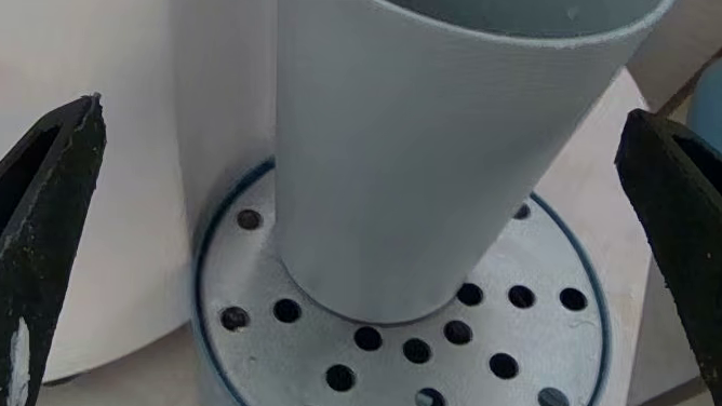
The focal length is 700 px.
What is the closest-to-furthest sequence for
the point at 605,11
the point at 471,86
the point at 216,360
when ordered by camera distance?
the point at 471,86, the point at 605,11, the point at 216,360

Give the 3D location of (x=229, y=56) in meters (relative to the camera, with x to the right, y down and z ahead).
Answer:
(-0.034, -0.037, 0.176)

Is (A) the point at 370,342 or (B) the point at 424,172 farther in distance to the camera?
(A) the point at 370,342

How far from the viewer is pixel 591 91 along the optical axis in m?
0.131

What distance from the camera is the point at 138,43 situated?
0.475ft

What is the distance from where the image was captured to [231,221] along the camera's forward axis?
221 millimetres

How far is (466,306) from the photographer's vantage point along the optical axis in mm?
220

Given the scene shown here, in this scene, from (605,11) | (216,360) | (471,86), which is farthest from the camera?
(216,360)

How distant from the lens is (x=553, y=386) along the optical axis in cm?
20.5

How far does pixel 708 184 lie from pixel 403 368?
0.380 ft

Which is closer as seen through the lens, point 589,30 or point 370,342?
point 589,30

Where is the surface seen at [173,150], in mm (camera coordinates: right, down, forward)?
(-47, -13, 174)

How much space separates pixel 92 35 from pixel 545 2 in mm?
105

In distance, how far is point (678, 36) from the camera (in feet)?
3.858

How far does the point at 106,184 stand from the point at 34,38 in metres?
0.046

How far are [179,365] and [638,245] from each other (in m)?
0.192

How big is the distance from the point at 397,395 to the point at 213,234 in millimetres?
72

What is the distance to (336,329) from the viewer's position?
20.8 centimetres

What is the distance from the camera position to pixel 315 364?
0.654 ft

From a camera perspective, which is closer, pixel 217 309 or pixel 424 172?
pixel 424 172

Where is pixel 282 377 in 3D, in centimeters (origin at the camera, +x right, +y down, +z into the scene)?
(-2.2, 4.7, 19.4)

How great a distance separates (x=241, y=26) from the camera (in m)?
0.175

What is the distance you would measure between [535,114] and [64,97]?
96 millimetres
